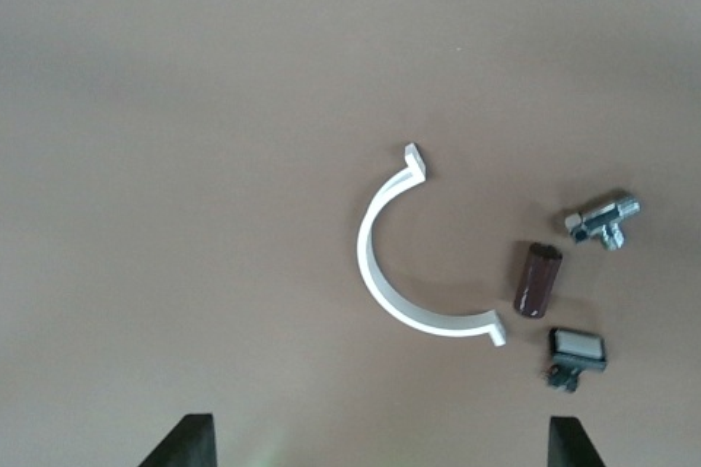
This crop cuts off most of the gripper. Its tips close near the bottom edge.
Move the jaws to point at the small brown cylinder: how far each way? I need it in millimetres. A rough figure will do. 116 mm to the right, 13 mm up.
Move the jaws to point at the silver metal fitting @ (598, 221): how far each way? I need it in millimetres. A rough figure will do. 157 mm to the right, 47 mm up.
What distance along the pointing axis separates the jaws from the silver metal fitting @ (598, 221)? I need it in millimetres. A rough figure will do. 300 mm.
